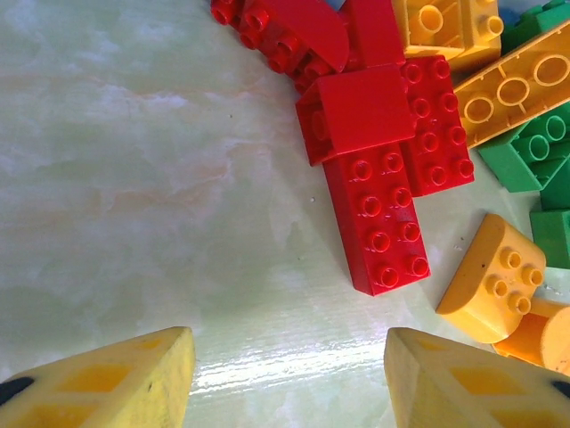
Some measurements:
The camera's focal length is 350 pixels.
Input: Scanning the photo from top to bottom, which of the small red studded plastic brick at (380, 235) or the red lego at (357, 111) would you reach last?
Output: The small red studded plastic brick.
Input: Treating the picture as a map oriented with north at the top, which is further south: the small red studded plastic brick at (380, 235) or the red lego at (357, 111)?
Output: The small red studded plastic brick.
